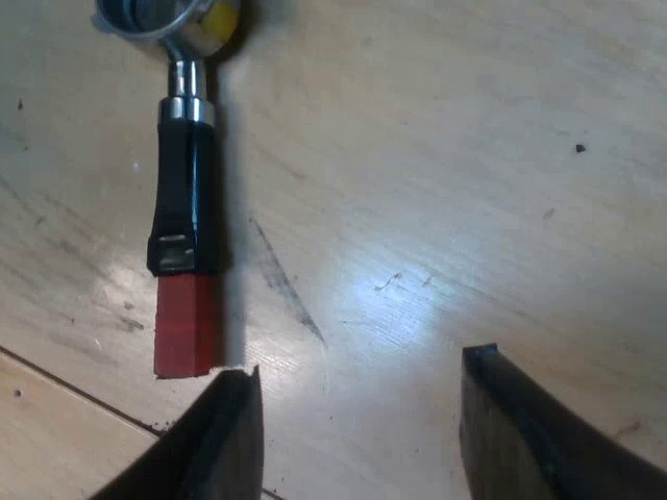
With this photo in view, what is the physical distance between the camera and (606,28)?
268mm

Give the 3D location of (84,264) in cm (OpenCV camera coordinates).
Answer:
(-13.0, 0.1, 32.4)

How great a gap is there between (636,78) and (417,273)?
0.396 feet

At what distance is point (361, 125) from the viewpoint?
0.292m

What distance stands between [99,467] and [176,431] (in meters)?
0.257

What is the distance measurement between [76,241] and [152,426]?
101mm

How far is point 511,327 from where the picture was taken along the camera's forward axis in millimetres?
273

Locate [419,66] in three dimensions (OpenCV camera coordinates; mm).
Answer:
(34, -88, 287)

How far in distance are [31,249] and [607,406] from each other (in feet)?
0.936

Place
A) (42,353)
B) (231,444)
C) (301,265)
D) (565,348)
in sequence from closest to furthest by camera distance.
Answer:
(231,444) → (565,348) → (301,265) → (42,353)

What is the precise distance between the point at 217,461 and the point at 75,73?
29.7 centimetres

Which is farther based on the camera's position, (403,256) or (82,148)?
(82,148)

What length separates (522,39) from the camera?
0.906 ft

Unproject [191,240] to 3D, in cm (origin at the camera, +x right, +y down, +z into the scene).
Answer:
(-6.7, -1.0, 28.3)

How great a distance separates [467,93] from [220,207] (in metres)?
0.126

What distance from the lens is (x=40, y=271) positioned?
330mm

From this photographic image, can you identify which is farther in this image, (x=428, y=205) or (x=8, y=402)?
(x=8, y=402)

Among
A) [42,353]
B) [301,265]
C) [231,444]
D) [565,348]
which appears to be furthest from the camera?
[42,353]

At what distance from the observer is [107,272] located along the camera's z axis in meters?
0.321

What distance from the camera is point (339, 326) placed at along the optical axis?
0.291 metres

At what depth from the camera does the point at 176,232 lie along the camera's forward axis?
0.932 feet

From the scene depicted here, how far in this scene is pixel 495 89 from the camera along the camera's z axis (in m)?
0.278
